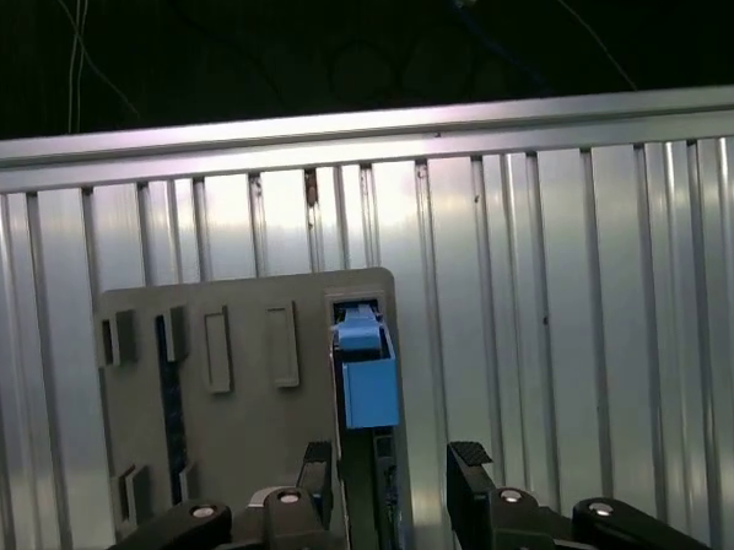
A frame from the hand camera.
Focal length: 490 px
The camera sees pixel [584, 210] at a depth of 356 mm.
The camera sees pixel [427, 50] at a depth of 1170 mm.
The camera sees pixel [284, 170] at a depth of 348 mm.
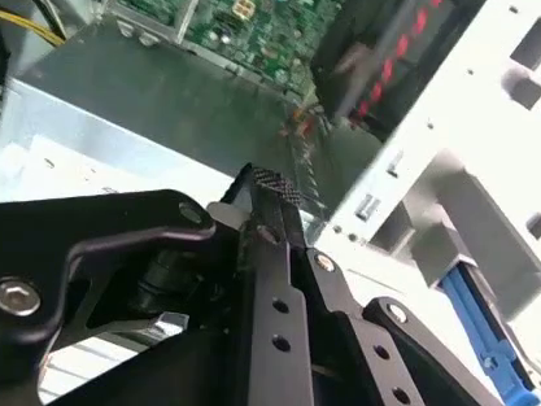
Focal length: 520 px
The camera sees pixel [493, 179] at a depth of 393 mm.
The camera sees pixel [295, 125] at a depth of 308 mm.
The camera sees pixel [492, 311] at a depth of 342 mm.
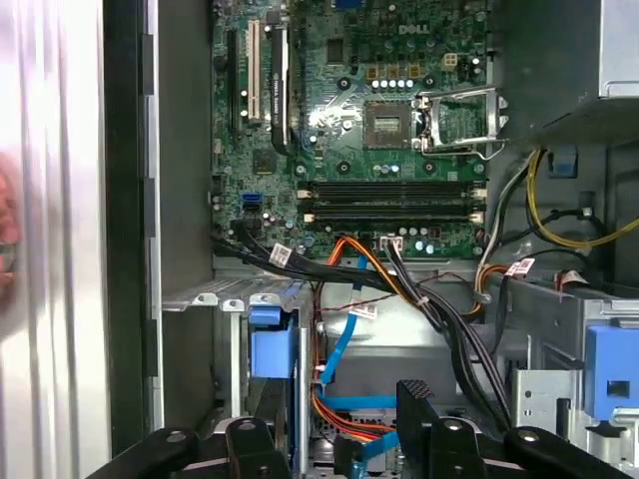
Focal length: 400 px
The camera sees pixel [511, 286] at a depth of 283 mm.
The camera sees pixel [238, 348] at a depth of 225 mm.
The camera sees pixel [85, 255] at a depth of 393 mm.
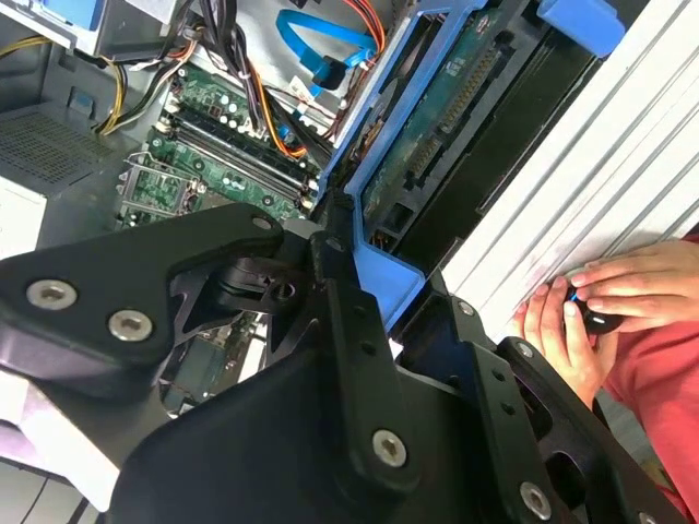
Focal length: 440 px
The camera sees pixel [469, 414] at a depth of 84 mm.
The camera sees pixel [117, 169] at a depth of 394 mm.
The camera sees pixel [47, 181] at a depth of 307 mm.
